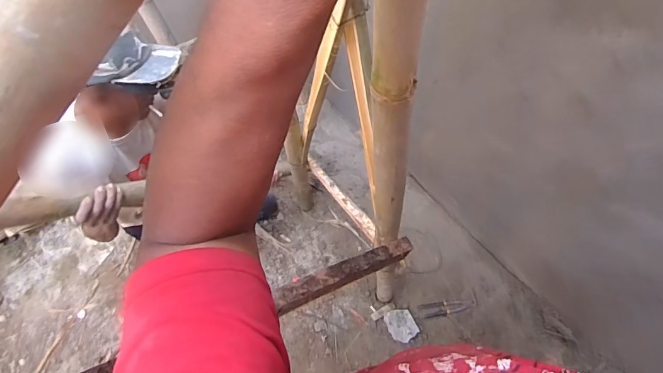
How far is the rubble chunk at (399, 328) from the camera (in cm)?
153.4
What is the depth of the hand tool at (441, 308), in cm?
157.1
